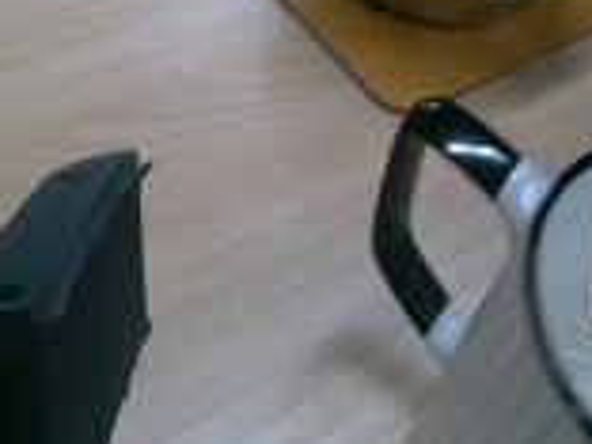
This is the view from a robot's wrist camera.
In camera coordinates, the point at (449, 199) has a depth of 27.2 cm.
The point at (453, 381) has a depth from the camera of 18.2 cm.
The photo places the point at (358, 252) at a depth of 25.6 cm.
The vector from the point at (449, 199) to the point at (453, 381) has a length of 10.1 cm.
